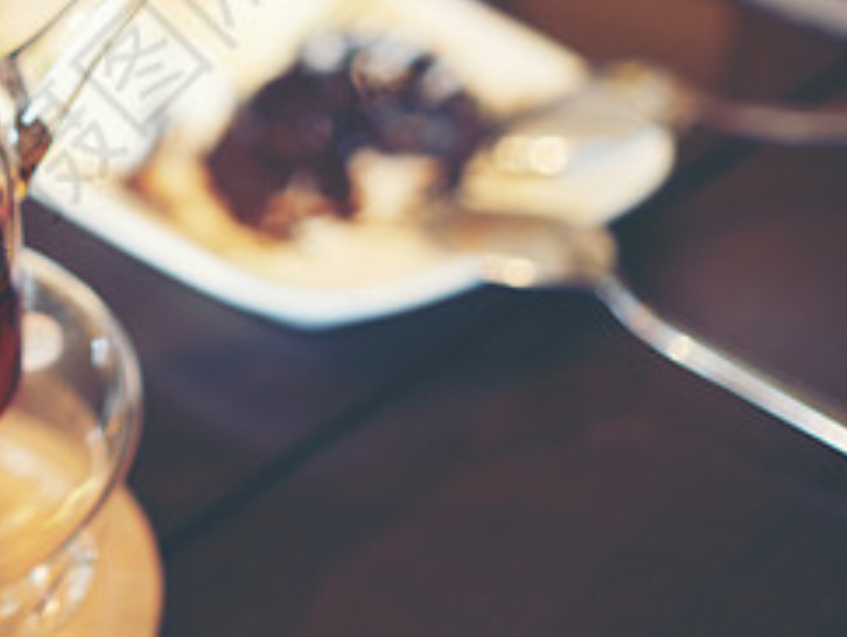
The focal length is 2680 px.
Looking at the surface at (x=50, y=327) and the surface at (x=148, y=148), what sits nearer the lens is the surface at (x=50, y=327).
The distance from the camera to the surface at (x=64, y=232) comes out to 720 mm.
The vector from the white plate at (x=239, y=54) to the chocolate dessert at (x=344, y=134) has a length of 58 mm.
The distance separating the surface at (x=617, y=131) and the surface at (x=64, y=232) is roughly 154 mm.
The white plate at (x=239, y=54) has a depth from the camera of 788 mm.
